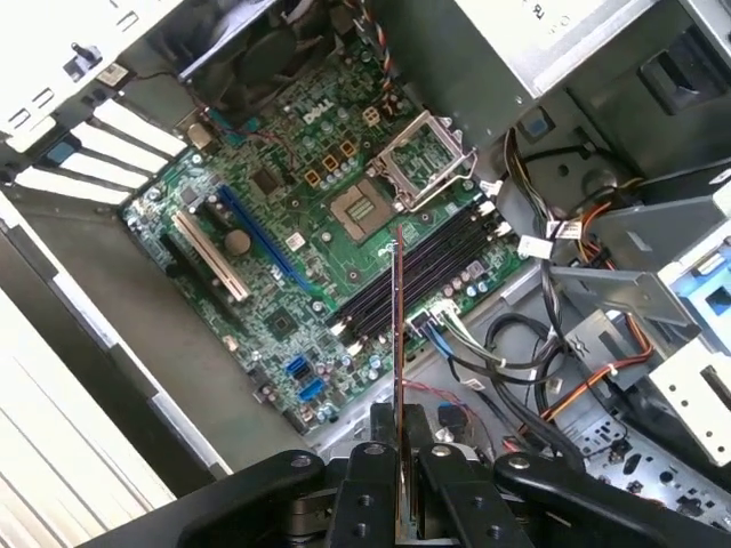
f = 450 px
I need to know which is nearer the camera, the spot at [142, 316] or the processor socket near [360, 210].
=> It looks like the spot at [142, 316] is nearer.
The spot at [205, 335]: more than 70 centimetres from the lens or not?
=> No.
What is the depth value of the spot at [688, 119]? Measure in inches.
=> Estimated at 11.1 inches.
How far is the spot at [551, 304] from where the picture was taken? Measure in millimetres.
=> About 331 millimetres.
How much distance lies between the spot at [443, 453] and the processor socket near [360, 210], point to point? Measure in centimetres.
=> Around 27.0 centimetres.
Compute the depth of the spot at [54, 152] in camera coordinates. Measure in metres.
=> Around 0.242 metres.
